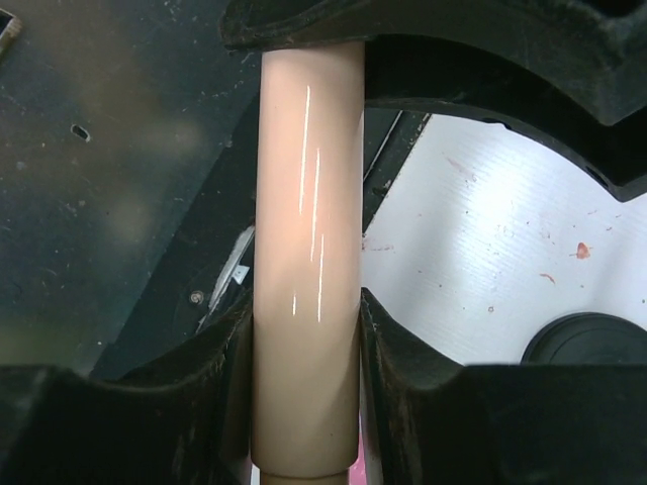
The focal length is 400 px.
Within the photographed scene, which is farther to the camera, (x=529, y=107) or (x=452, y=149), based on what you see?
(x=452, y=149)

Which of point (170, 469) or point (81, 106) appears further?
point (81, 106)

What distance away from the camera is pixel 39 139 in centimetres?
37.5

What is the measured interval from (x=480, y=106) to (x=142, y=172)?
327mm

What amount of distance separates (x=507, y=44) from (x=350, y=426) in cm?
9.6

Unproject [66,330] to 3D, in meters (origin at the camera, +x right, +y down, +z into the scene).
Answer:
(-0.228, 0.076, 0.344)

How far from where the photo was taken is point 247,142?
35.4cm

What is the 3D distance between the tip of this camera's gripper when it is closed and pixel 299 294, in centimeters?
4.1

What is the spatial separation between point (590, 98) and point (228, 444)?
0.094m

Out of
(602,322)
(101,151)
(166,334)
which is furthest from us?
(101,151)

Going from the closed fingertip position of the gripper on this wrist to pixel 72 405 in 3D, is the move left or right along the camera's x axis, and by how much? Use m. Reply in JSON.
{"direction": "left", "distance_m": 0.020}

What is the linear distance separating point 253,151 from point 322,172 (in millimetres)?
256

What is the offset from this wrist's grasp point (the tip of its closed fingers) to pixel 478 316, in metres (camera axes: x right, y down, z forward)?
(0.127, 0.037, 0.164)

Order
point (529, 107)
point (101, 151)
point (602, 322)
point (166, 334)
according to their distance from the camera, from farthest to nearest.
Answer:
point (101, 151)
point (166, 334)
point (602, 322)
point (529, 107)

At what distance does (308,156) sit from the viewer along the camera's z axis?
0.112m

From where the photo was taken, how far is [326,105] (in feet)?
0.375

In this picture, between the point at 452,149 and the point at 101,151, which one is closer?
the point at 452,149

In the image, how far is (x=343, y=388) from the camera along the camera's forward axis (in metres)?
0.107

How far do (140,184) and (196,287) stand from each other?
0.110 m

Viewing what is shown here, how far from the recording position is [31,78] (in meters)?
0.387

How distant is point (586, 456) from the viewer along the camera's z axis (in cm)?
3.0

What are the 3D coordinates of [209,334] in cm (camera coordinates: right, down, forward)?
(-2.9, 2.2, 9.8)

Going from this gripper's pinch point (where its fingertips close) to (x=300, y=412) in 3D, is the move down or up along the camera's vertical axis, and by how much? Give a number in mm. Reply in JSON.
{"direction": "down", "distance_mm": 24}

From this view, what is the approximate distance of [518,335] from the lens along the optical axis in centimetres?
30.8

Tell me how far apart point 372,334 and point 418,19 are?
0.070m

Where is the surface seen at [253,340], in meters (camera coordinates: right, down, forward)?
(-0.021, 0.027, 0.114)

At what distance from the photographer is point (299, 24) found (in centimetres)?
10.3
